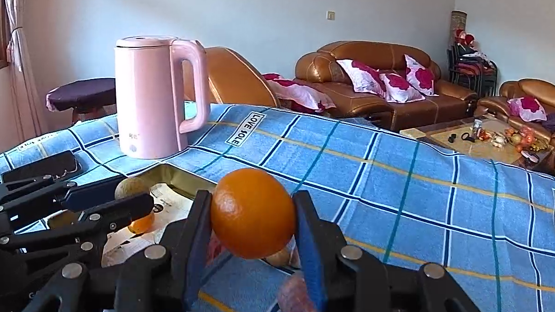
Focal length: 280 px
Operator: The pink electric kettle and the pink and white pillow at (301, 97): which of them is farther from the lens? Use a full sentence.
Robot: When the pink electric kettle and the pink and white pillow at (301, 97) are compared by camera distance, the farther is the pink and white pillow.
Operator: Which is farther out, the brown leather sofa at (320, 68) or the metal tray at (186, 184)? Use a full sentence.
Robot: Seen from the camera, of the brown leather sofa at (320, 68) and the metal tray at (186, 184) the further one is the brown leather sofa.
